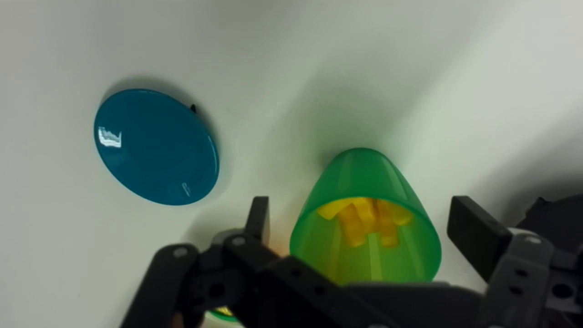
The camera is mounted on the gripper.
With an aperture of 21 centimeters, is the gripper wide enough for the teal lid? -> Yes.
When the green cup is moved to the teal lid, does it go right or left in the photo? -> left
